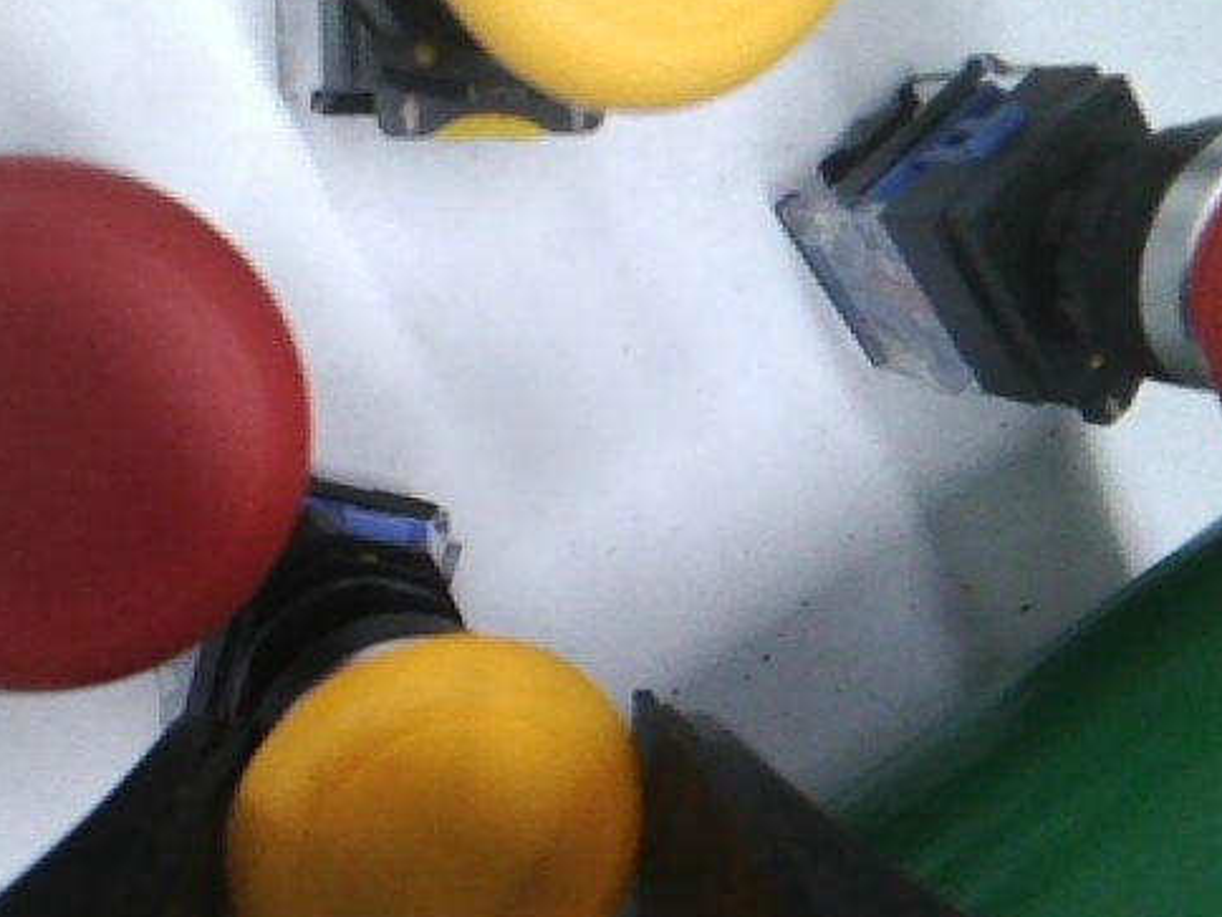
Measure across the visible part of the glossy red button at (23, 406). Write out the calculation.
True size: about 3.7 cm
Opposite edges: (23, 157), (23, 690)
Apparent size = 690 - 157 = 533 px
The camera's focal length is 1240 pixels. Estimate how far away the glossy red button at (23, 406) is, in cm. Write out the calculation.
Depth = focal length * true size / apparent size = 1240 * 3.7 / 533 = 8.6 cm
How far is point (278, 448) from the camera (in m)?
0.089
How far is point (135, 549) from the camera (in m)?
0.088
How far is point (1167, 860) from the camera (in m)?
0.140
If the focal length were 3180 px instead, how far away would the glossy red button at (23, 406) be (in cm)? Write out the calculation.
Depth = focal length * true size / apparent size = 3180 * 3.7 / 533 = 22.1 cm
